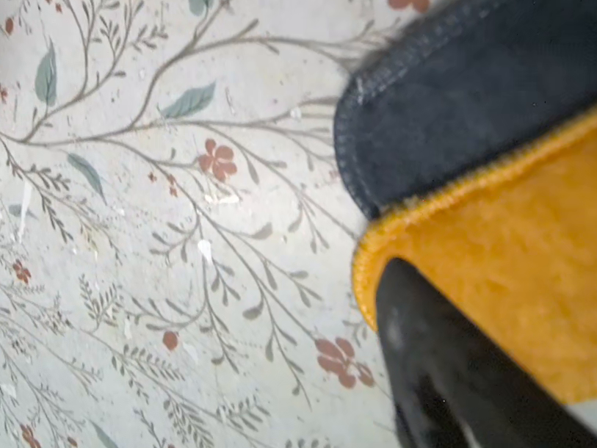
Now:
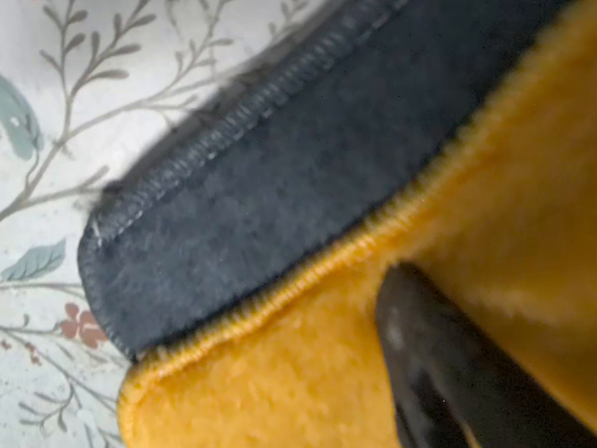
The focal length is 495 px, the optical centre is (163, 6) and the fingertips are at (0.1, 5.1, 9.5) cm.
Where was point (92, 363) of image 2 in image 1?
[219, 195]
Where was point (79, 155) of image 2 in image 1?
[238, 11]
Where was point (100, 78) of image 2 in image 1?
out of view
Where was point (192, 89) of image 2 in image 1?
out of view
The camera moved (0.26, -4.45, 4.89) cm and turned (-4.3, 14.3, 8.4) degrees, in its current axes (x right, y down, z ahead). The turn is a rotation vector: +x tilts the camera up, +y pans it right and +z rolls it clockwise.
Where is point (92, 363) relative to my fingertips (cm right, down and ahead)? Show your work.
In image 1: (219, 195)
Lens distortion: small
With the camera's turn undone = (219, 195) rotated by (4.3, -14.3, -8.4) degrees = (119, 152)
Disparity in y = 152 − 363 = -211 px
Pixels from centre = 152 − 6 = 146 px
Depth = (focal length × move down − pixels from centre × move ahead) / disparity = (495 × (-4.45) − 146 × 4.89) / (-211) = (-2202.75 − 713.94) / (-211) = -2916.69 / (-211) = 13.8 cm
Right of the camera ≈ -2.0 cm
Down from the camera ≈ 9.3 cm
Offset = (right, down, depth) − fingertips = (-2.0, 9.3, 13.8) − (0.1, 5.1, 9.5) = (-2.1, 4.2, 4.3) cm
Between the fingers? no
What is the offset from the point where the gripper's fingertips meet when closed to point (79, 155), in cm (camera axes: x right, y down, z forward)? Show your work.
In image 1: (238, 11)
Lens distortion: small
With the camera's turn undone = (238, 11) rotated by (4.3, -14.3, -8.4) degrees = (111, -28)
Disparity in y = -28 − 155 = -183 px
Pixels from centre = -28 − 6 = -34 px
Depth = (focal length × move down − pixels from centre × move ahead) / disparity = (495 × (-4.45) − (-34) × 4.89) / (-183) = (-2202.75 − (-166.26)) / (-183) = -2036.49 / (-183) = 11.1 cm
Right of the camera ≈ -1.9 cm
Down from the camera ≈ 3.1 cm
Offset = (right, down, depth) − fingertips = (-1.9, 3.1, 11.1) − (0.1, 5.1, 9.5) = (-2.0, -2.0, 1.6) cm
Between the fingers? no
